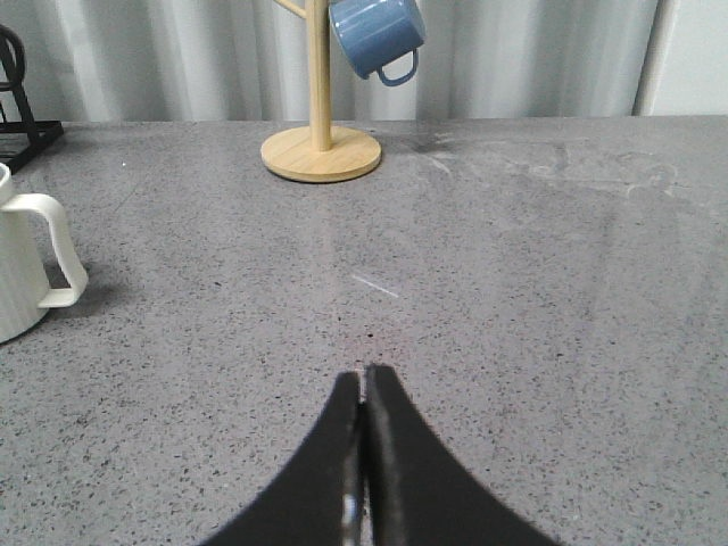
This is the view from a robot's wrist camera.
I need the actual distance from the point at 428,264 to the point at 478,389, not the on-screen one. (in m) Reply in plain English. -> The estimated distance from the point at 478,389 to the point at 428,264 is 0.13m.
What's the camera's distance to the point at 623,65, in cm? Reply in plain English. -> Relative to the camera, the point at 623,65 sits at a depth of 68cm.
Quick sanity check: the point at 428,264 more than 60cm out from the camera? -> Nope
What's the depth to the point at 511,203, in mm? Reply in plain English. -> The point at 511,203 appears at a camera distance of 507mm.
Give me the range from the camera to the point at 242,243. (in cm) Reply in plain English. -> In this image, the depth of the point at 242,243 is roughly 45cm.
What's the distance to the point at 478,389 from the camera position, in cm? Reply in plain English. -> The camera is separated from the point at 478,389 by 31cm.
